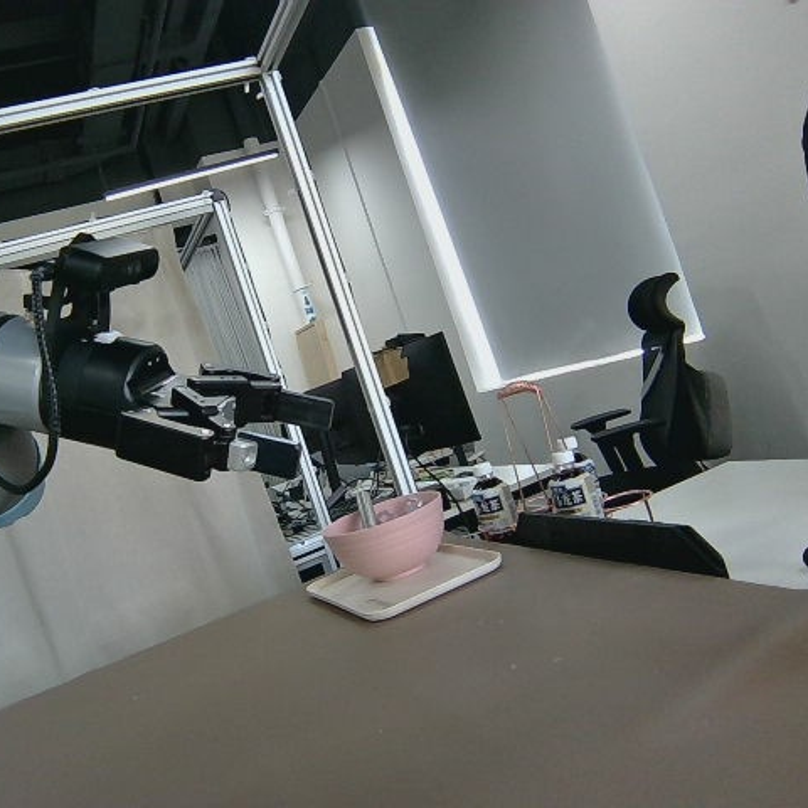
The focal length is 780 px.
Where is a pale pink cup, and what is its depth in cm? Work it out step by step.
Location: (389, 551)
Opposite edges: (338, 557), (442, 522)
Span in pixels = √((442 - 338)² + (557 - 522)²) = 110 px
Actual span ≈ 16.8 cm
Depth = focal length × actual span / span in pixels = 780 × 16.8 / 110 = 119.1 cm
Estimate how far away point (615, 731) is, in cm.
57.2
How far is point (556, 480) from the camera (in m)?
1.137
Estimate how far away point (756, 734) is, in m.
0.507
